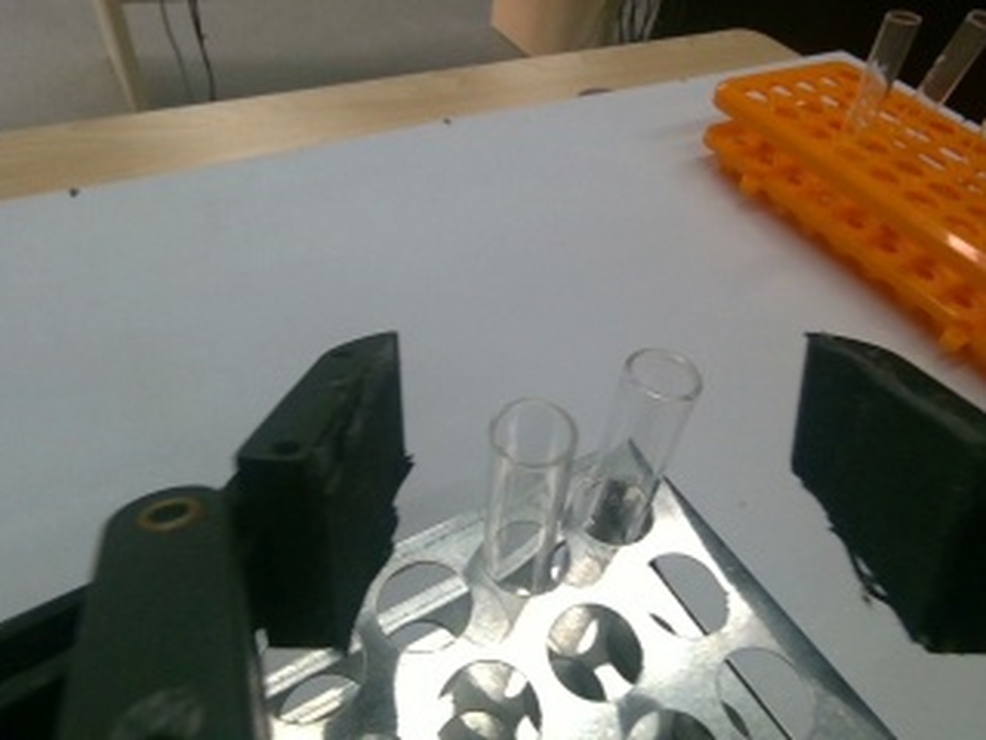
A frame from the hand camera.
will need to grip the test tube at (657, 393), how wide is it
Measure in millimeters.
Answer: Roughly 14mm.
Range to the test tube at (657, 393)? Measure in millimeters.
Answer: Roughly 129mm.
